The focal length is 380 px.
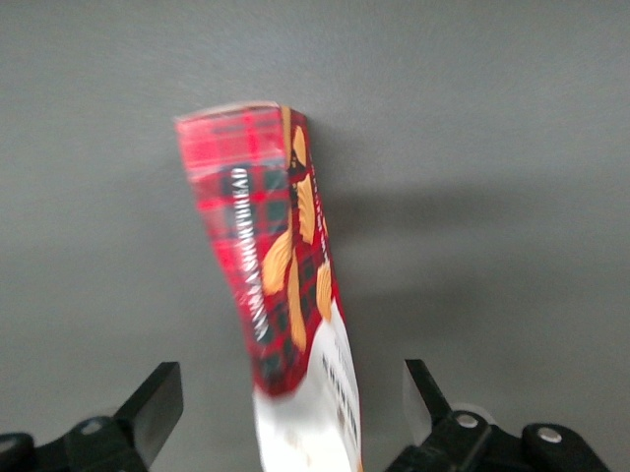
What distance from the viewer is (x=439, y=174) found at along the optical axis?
0.810ft

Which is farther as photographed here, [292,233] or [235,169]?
[292,233]

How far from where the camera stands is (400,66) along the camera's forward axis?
232mm

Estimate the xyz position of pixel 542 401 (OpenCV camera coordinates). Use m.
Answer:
(0.169, 0.121, 0.285)

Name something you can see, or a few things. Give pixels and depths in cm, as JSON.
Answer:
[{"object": "red cookie box", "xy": [276, 246], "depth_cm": 14.7}]

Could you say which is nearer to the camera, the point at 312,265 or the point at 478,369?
the point at 312,265

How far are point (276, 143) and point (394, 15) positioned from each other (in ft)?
0.471

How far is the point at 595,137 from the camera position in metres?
0.239

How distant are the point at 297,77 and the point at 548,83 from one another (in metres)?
0.154

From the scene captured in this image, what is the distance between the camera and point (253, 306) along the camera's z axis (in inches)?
5.78

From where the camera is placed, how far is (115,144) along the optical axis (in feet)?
0.810

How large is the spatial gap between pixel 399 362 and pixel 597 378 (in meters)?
0.146

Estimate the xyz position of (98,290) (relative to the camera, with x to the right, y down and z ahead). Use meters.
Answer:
(-0.157, 0.035, 0.272)

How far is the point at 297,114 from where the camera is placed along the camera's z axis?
21.6cm

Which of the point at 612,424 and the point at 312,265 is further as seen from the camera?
the point at 612,424

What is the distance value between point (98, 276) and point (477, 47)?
0.292 metres

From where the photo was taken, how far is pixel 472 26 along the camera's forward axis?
0.226m

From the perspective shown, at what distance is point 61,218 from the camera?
259 mm
